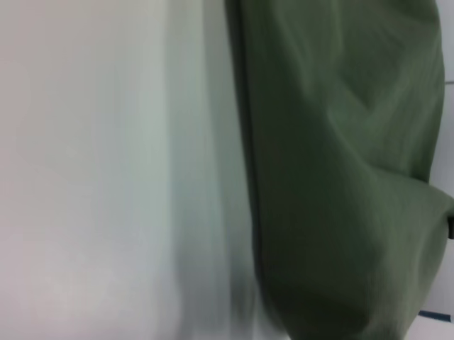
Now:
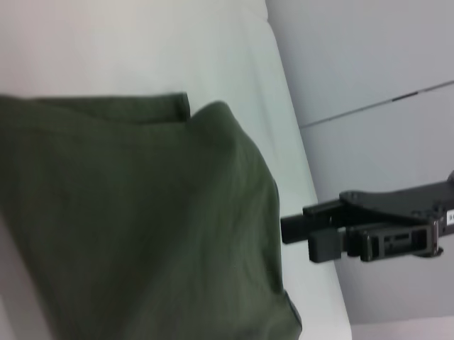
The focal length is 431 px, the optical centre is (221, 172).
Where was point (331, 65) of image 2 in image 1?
out of view
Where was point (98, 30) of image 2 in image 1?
out of view
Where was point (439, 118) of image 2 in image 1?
out of view
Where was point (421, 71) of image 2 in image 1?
out of view
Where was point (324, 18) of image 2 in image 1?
out of view
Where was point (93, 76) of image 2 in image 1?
out of view
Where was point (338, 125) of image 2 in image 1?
out of view
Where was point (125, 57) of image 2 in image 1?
out of view
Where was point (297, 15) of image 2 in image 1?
out of view
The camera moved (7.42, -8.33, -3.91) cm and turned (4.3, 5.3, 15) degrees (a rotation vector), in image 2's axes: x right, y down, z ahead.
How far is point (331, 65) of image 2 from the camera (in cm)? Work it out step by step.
Match in image 1: out of view, so can't triangulate
Estimated depth ≈ 75.9 cm
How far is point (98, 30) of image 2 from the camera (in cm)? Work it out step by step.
Match in image 1: out of view, so can't triangulate
Estimated depth ≈ 32.5 cm
